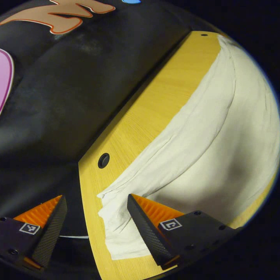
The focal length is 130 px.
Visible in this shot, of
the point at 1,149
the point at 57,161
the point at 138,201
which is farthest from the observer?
the point at 57,161

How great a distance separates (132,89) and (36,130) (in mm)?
348

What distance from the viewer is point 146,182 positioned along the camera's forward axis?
19.9 centimetres

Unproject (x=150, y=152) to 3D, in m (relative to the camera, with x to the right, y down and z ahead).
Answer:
(0.019, 0.024, 0.225)

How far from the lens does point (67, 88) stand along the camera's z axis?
0.265m

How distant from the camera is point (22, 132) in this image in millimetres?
231

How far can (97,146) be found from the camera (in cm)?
40.1

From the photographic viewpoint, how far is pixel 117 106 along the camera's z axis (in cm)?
40.2

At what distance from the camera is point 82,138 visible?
1.248 ft

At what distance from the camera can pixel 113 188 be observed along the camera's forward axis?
23.9 cm

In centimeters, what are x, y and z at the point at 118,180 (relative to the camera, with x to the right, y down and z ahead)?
(-3.9, 9.5, 23.9)

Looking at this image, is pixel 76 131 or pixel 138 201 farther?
pixel 76 131

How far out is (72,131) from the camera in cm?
34.3

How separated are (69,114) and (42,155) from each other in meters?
0.180

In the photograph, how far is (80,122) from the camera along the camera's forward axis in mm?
346

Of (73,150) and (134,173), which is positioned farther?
(73,150)

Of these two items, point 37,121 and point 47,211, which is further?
point 37,121

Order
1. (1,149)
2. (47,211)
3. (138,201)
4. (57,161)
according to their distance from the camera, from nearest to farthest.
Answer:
(47,211)
(138,201)
(1,149)
(57,161)

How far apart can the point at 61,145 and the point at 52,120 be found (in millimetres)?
104

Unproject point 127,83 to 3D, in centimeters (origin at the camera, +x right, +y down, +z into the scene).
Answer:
(-2.6, -21.4, 37.9)

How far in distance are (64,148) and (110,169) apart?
18.4cm

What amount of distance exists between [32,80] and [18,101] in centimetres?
7.5

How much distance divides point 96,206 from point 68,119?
0.951ft
